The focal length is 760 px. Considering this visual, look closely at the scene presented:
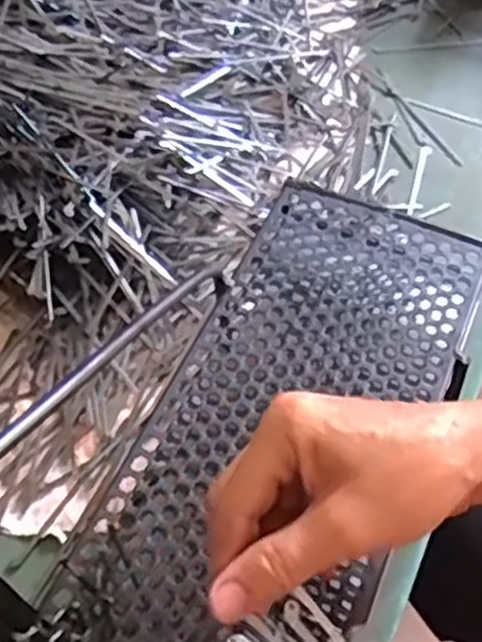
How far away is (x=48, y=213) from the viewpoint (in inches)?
21.40

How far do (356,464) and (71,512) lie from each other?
0.259m

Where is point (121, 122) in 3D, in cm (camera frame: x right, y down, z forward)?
(-9.7, -16.1, 61.2)

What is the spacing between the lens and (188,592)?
1.243 ft

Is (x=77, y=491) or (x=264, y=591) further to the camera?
(x=77, y=491)

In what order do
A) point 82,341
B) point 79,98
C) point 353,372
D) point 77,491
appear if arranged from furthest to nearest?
1. point 79,98
2. point 82,341
3. point 77,491
4. point 353,372

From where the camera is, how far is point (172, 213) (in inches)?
23.44

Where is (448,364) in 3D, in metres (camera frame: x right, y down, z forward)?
(0.118, 0.024, 0.431)

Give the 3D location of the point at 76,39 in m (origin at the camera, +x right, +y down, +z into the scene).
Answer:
(-0.147, -0.251, 0.666)

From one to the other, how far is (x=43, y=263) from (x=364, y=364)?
0.221 metres

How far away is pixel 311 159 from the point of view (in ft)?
2.127

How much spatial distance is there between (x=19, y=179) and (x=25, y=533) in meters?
0.247

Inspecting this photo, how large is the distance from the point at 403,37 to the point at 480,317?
0.343 meters

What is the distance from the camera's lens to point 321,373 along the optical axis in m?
0.437

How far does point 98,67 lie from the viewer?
649mm

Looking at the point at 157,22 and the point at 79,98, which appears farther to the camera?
the point at 157,22

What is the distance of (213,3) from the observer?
2.453 feet

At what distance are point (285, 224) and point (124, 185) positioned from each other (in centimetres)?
15.0

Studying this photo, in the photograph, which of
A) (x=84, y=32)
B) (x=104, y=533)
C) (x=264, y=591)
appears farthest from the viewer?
(x=84, y=32)

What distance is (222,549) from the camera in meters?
0.312

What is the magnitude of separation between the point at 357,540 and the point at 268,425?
54mm

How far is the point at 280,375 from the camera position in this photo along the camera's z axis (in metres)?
0.436

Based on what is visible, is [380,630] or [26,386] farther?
[26,386]
